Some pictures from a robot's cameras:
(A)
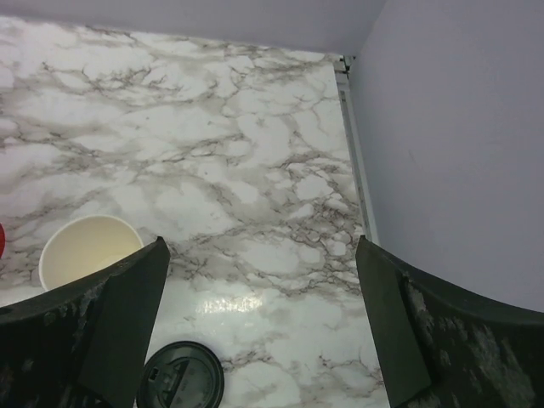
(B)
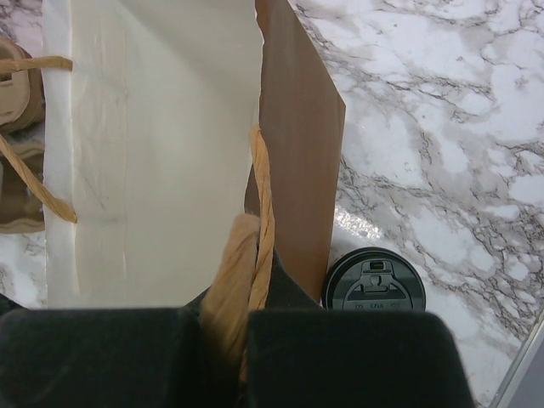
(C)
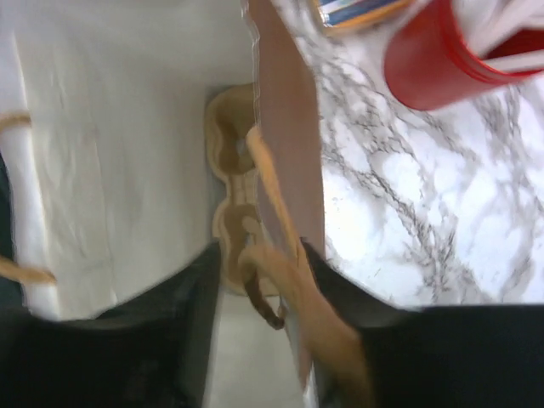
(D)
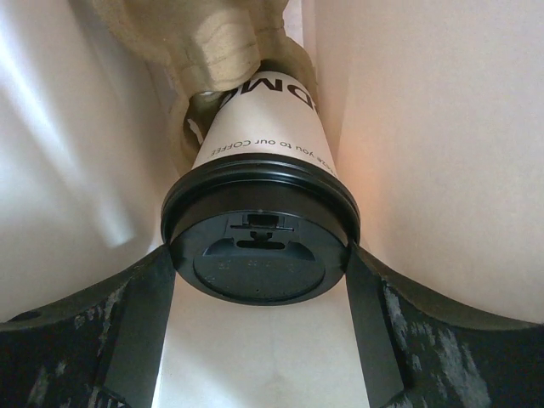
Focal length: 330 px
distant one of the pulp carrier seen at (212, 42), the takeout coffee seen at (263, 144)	The pulp carrier
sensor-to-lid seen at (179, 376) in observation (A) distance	36.9 cm
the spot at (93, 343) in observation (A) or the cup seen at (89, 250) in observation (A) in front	The spot at (93, 343) in observation (A)
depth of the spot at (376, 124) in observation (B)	41.0 cm
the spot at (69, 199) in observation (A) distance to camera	42.0 cm
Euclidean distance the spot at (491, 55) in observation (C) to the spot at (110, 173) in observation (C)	42.2 cm
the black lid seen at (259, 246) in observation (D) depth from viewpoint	13.0 cm
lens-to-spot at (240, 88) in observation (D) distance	19.6 cm
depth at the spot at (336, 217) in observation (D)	13.3 cm
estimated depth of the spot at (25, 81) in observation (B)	37.3 cm
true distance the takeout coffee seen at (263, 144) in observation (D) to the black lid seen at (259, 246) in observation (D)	4.5 cm
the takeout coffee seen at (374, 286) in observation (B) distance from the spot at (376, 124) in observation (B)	21.3 cm
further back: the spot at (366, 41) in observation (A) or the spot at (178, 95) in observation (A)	The spot at (366, 41) in observation (A)
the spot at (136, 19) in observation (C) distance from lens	38.0 cm
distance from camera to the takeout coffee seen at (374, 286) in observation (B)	28.7 cm
